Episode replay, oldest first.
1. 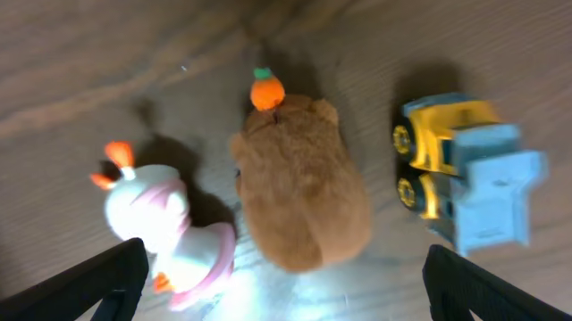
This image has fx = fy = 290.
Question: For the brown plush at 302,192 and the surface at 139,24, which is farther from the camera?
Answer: surface at 139,24

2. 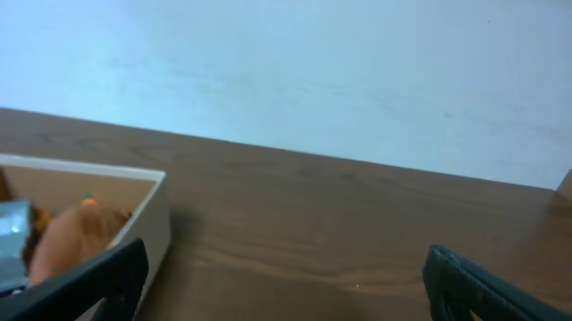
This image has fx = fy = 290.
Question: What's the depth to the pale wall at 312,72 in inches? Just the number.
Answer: 21.5

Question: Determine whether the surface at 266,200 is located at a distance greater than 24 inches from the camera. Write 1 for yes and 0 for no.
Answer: 0

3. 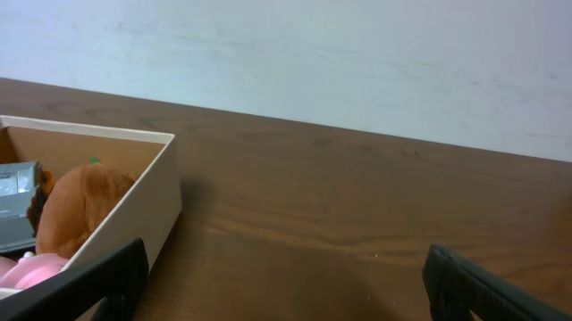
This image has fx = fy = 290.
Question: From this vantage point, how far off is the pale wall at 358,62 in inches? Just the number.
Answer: 20.7

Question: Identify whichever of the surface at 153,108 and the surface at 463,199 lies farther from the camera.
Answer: surface at 153,108

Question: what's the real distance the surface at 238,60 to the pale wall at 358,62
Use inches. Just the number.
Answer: 8.8

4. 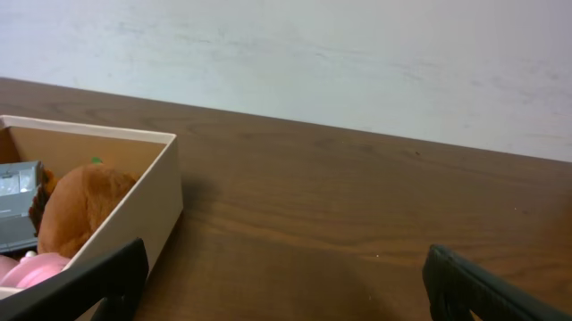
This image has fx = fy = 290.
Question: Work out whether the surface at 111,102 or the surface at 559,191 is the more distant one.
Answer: surface at 111,102

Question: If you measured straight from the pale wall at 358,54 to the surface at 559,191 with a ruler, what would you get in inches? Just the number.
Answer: 15.9

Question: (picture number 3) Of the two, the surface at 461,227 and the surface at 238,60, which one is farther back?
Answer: surface at 238,60

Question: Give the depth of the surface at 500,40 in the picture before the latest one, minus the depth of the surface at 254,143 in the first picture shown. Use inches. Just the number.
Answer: 12.0

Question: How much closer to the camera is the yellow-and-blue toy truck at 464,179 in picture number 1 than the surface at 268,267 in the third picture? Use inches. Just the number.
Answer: 4.8

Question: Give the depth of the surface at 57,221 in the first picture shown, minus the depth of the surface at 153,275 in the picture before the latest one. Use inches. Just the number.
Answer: -1.6

